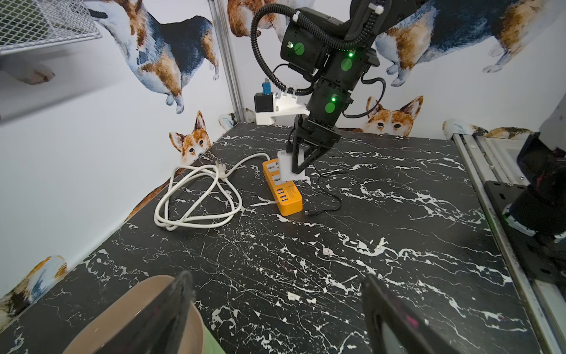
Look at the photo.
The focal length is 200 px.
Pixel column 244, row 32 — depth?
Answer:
661 mm.
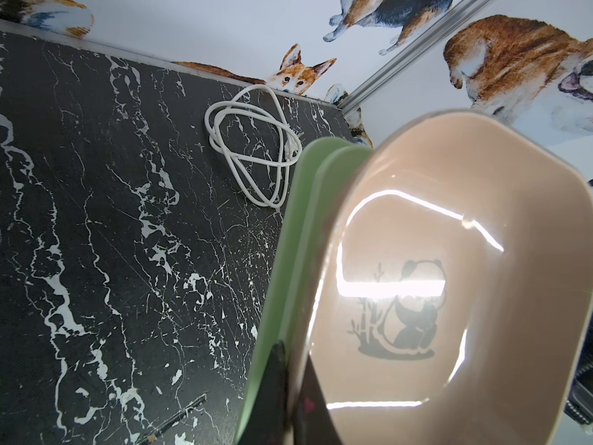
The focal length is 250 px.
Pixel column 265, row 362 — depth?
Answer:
86 mm.
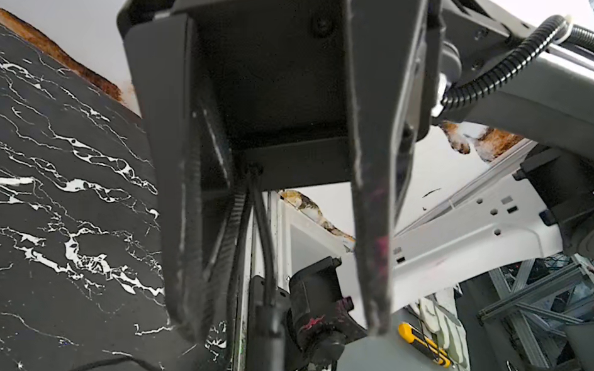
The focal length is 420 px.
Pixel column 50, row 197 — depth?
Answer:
431 mm.
